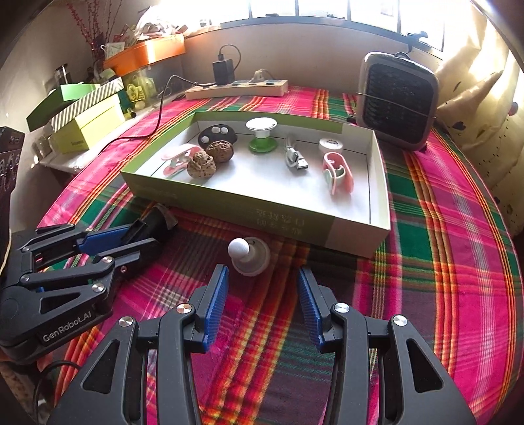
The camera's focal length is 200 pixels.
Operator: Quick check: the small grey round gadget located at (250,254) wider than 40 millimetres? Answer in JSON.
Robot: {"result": false}
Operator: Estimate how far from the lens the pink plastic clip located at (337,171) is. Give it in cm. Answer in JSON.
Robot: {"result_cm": 17.6}
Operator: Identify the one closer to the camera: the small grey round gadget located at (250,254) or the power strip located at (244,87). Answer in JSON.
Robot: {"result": "small grey round gadget"}
